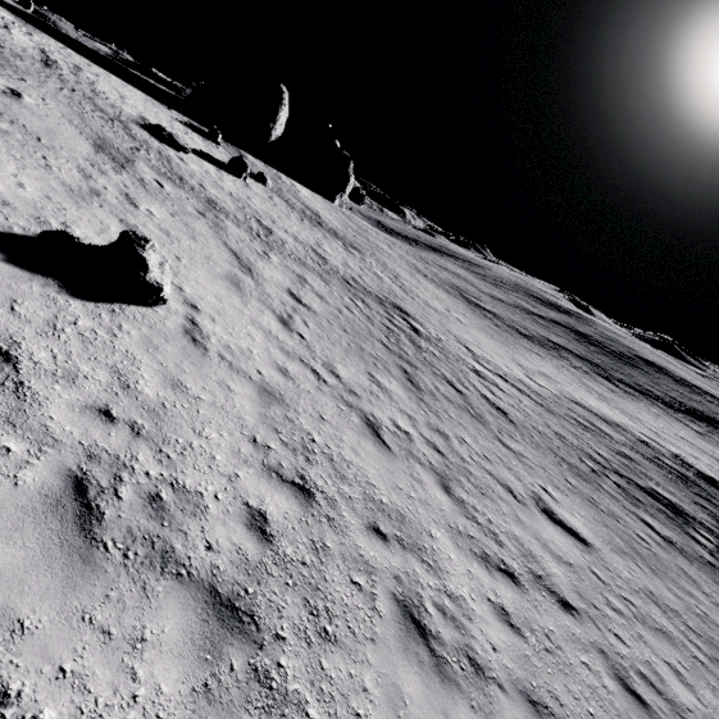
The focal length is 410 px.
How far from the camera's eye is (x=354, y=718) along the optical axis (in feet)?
12.8

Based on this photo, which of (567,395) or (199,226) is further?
(567,395)

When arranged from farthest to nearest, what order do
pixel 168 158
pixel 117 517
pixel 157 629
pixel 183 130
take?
pixel 183 130
pixel 168 158
pixel 117 517
pixel 157 629

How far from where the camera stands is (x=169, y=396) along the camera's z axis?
5.97 meters

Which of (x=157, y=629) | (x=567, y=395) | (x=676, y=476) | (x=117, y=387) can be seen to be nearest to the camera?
(x=157, y=629)

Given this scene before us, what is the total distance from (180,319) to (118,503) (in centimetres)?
446

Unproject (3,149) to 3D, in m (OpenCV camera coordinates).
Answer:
(-8.14, -4.81, 9.12)

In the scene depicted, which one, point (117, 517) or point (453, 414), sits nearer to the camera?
point (117, 517)

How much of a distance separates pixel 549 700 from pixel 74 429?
6841mm

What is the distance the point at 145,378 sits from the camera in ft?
19.5

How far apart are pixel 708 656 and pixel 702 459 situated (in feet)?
74.7

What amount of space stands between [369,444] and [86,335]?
17.3ft

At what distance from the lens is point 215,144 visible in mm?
30767

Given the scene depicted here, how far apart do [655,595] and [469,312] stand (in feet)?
90.8

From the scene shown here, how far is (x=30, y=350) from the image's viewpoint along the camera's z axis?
16.7 feet

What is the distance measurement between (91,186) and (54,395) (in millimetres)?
8440

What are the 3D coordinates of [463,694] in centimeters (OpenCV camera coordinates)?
(120, 387, 481)

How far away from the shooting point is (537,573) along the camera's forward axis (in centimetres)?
784

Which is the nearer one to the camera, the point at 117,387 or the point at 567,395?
the point at 117,387

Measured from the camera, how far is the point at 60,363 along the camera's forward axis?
522 cm

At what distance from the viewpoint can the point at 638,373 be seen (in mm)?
45876

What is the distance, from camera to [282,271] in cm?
1525

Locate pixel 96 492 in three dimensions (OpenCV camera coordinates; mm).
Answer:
(-2694, 1360, 4147)
